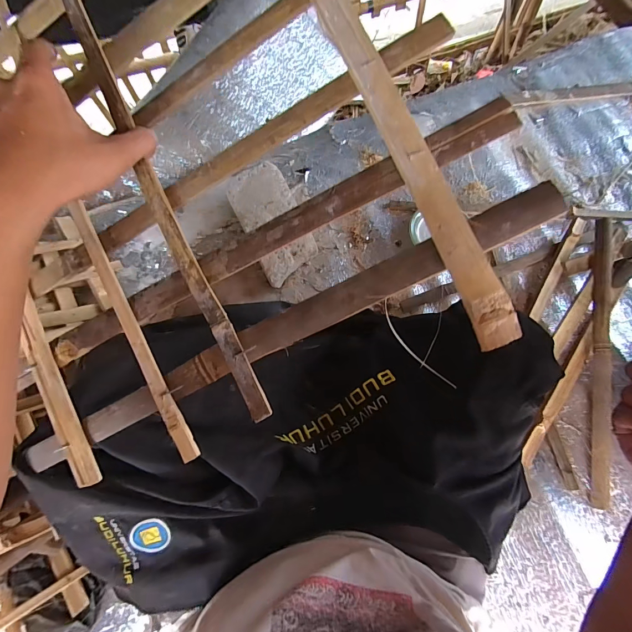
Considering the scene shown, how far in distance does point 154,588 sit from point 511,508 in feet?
1.487

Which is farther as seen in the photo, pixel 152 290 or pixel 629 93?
pixel 629 93

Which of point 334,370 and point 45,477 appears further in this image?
point 334,370

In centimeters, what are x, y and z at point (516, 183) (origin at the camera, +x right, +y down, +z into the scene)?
(43.7, -28.9, 73.5)

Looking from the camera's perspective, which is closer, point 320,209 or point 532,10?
point 320,209

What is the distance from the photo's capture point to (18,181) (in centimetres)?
21.3

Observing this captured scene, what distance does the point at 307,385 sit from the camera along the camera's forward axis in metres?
0.563

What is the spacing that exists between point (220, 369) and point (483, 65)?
1.756 meters

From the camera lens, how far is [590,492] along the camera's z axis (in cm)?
56.4

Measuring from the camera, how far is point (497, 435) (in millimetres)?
425

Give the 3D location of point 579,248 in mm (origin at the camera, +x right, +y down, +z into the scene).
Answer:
(544, -140, 696)

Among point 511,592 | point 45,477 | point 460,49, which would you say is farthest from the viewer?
point 460,49

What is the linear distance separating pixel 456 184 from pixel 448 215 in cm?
59.5

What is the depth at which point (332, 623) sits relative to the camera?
0.923 feet

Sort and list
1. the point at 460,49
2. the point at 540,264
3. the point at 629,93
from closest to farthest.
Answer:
the point at 540,264
the point at 629,93
the point at 460,49

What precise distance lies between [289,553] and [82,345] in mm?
317

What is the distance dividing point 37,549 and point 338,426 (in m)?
0.483

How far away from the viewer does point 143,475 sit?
0.365m

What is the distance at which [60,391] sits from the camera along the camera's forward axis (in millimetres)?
306

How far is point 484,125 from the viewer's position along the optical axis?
9.42 inches

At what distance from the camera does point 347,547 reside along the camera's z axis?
1.248ft

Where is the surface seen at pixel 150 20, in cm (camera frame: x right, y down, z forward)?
(-14.4, -25.8, 29.4)

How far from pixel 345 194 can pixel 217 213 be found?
0.536 metres
